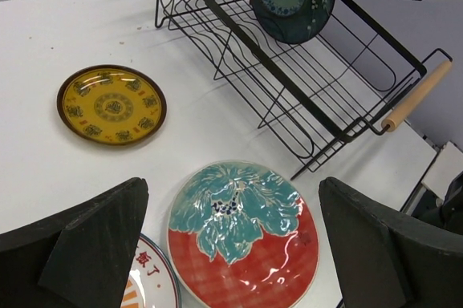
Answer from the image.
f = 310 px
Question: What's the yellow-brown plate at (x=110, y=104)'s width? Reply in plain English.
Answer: Close to 148 millimetres.

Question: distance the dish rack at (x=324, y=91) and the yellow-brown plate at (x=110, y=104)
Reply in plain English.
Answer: roughly 434 millimetres

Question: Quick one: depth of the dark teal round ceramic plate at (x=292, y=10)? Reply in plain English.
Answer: The depth is 650 millimetres.

